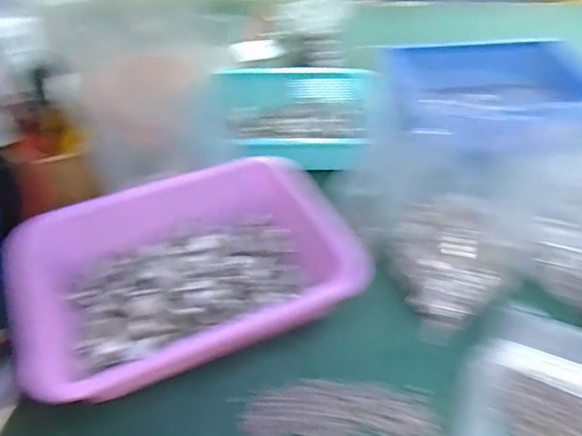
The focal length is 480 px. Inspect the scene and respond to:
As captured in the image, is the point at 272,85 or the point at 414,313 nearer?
the point at 414,313

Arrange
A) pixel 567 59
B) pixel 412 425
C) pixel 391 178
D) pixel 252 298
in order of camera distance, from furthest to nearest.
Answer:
pixel 567 59 > pixel 391 178 > pixel 252 298 > pixel 412 425

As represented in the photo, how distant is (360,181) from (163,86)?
388 mm

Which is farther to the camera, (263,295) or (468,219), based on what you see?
(468,219)

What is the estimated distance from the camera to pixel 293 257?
544 millimetres

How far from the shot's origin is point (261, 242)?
55.5 centimetres

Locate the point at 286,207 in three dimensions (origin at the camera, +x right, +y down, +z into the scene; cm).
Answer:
(-0.6, -1.3, 56.6)

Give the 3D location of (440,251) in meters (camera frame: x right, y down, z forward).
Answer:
(0.162, 0.036, 0.528)

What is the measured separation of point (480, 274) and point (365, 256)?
0.130m

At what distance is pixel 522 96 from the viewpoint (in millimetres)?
784

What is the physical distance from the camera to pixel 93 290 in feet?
1.702

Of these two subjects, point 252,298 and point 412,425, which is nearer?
point 412,425

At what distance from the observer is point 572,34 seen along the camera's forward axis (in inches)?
42.60

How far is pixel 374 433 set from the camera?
1.424ft

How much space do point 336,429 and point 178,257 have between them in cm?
24.6

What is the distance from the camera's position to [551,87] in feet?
2.526

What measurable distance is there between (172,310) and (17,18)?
418 millimetres

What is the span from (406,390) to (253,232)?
236 millimetres

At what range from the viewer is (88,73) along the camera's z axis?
2.189 feet

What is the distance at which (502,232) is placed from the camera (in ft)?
1.811

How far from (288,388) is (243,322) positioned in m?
0.086

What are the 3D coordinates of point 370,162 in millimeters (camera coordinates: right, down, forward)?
(91, -64, 556)

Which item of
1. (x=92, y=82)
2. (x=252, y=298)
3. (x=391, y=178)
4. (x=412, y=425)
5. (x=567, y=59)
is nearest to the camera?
(x=412, y=425)
